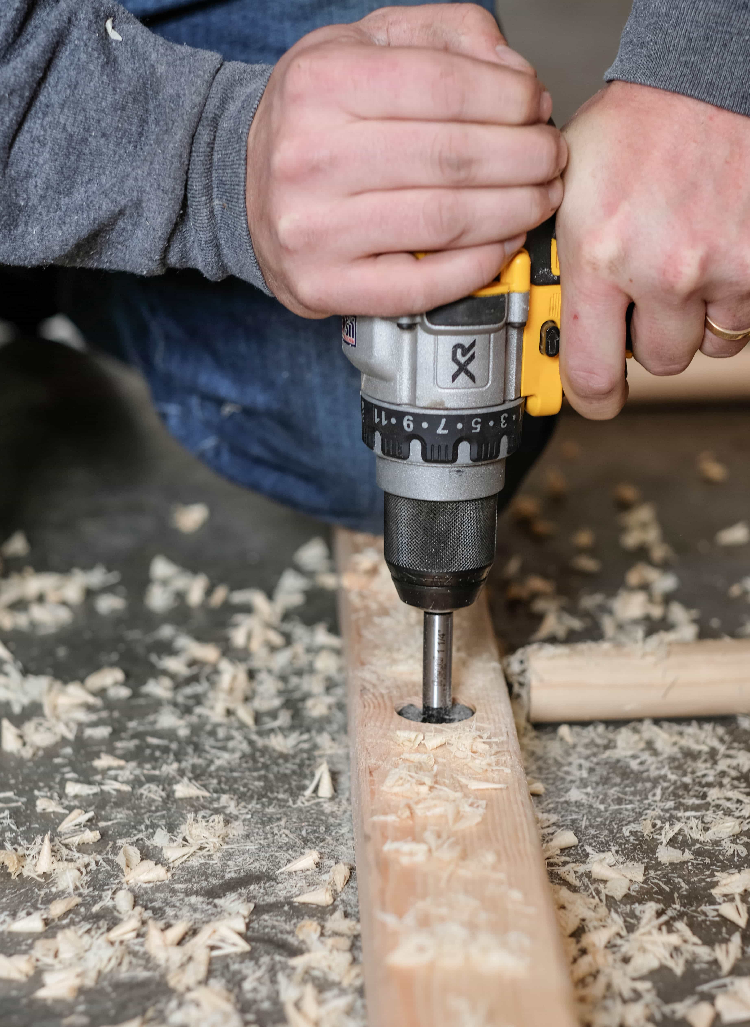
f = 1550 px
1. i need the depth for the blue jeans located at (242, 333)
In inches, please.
The camera is 31.8 in from the blue jeans located at (242, 333).
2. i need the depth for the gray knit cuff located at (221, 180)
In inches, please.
The camera is 23.0 in from the gray knit cuff located at (221, 180).
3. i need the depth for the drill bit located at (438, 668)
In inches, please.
The camera is 23.8 in from the drill bit located at (438, 668).
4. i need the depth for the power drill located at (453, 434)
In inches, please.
The camera is 21.7 in from the power drill located at (453, 434).
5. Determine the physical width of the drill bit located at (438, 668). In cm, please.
The drill bit located at (438, 668): about 1.2 cm.
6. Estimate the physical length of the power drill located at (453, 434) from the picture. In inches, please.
Roughly 7.2 in.
